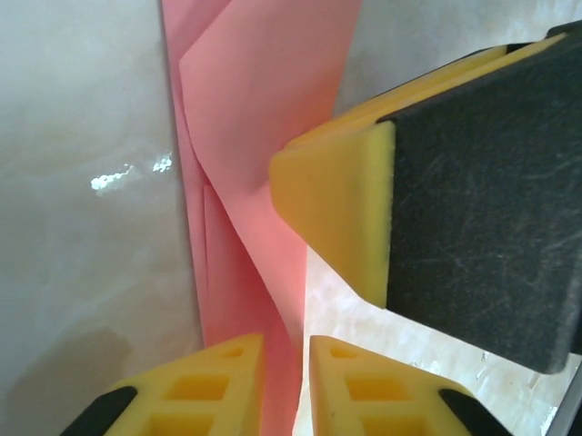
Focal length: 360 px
Give the sideways, vertical and forward/back distances from the fingertips to the salmon-pink paper sheet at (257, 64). Report lengths in inches. Round it. Number only. Positive means right and up and forward.
=> (+0, +3, +1)
